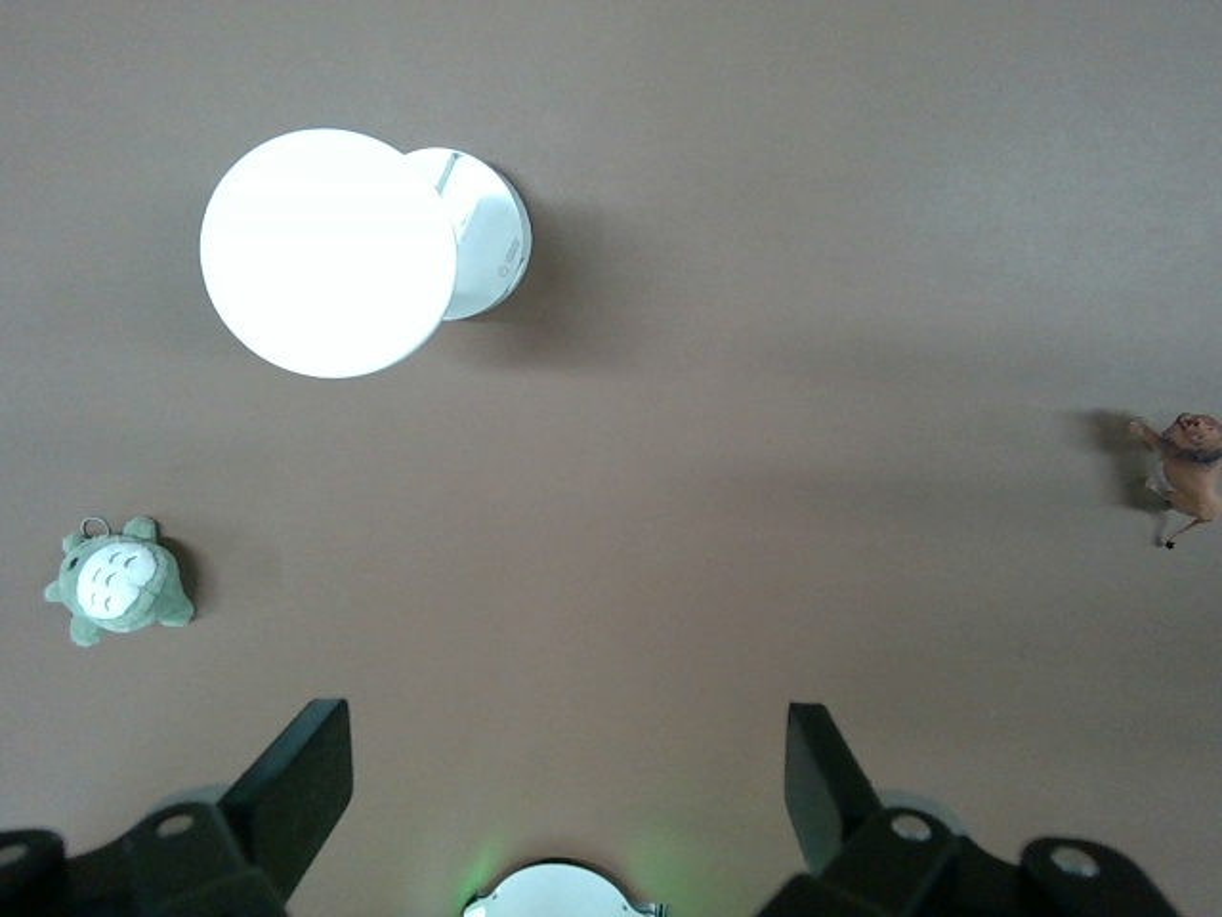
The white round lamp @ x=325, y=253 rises twenty-four centimetres from the work surface.
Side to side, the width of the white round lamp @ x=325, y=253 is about eleven centimetres.
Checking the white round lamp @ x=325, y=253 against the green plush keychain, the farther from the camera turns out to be the green plush keychain.
